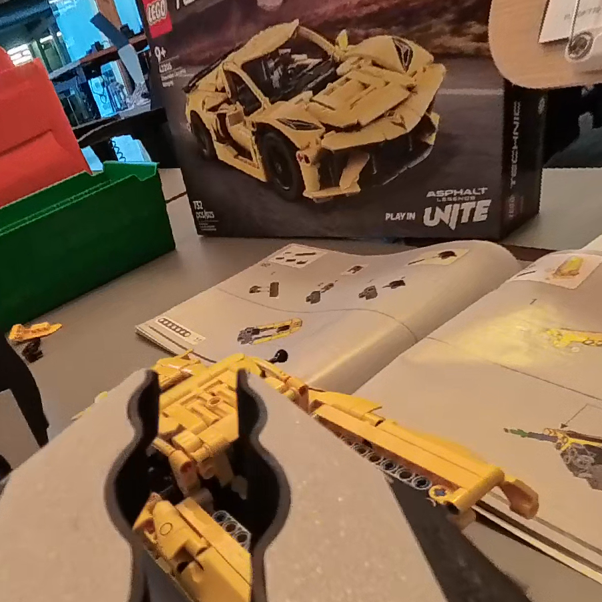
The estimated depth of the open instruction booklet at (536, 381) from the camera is 12.0 inches.
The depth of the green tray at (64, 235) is 24.4 inches.
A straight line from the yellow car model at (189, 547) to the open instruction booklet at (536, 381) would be 8.0 inches long.
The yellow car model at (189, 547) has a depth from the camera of 7.5 inches.
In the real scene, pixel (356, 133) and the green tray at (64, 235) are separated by 13.2 inches, point to point.
